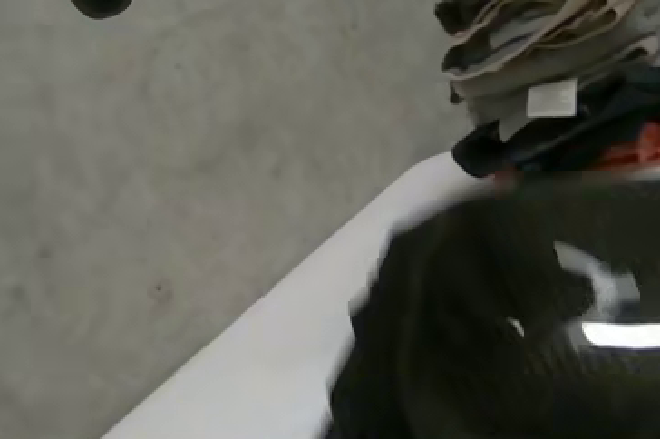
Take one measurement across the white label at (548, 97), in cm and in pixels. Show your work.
Actual size ≈ 4.3 cm
Endpoints: (528, 97), (575, 97)
Size in the image = 575 - 528 = 47 px
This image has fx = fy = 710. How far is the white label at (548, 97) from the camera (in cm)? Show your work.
Distance = focal length * actual size / size in the image = 710 * 4.3 / 47 = 65.0 cm
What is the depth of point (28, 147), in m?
0.64
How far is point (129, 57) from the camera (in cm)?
72.3
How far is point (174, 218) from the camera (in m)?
0.73
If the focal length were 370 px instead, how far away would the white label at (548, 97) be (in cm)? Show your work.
Distance = focal length * actual size / size in the image = 370 * 4.3 / 47 = 33.9 cm
